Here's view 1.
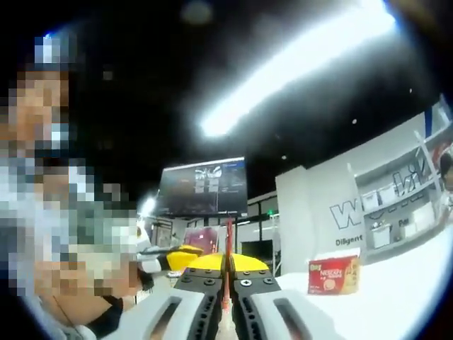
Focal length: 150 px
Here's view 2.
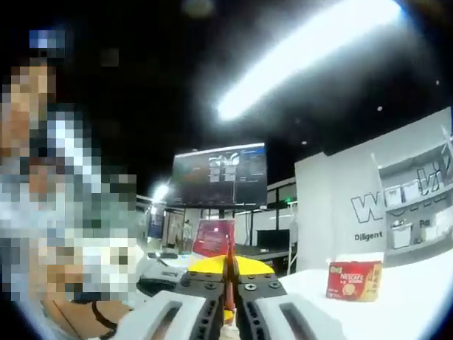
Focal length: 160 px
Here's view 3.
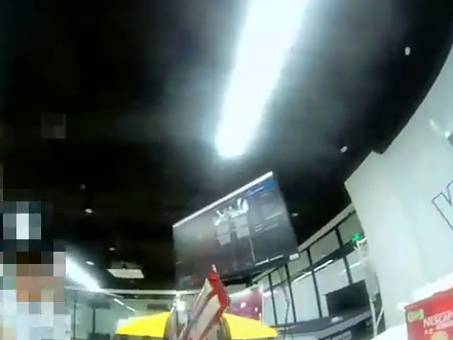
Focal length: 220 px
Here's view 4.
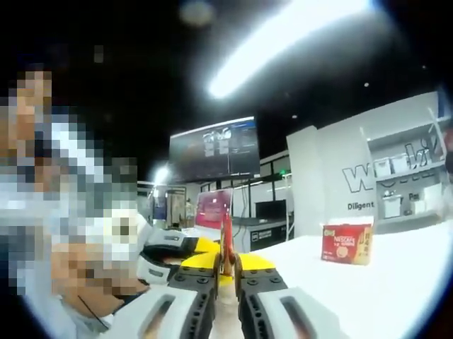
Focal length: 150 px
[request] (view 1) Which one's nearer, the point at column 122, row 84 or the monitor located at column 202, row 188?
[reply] The monitor located at column 202, row 188 is the nearer one.
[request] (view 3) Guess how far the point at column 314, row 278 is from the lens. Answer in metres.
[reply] Depth: 4.0 m.
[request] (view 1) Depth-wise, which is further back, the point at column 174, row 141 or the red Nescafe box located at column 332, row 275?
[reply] The more distant is the point at column 174, row 141.
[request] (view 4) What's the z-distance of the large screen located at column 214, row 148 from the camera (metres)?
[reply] Roughly 0.8 m.
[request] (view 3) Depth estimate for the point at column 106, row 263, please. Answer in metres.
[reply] That's 4.1 m.
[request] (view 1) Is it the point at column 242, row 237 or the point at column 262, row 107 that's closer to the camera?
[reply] The point at column 262, row 107, by the look of it.
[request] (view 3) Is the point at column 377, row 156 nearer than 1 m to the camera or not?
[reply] No.
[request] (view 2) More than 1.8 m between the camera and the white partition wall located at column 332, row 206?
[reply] Yes.
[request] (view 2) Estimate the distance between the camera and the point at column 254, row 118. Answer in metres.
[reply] 2.3 m or so.
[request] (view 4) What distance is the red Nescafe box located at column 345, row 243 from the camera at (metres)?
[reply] Approximately 0.4 m.
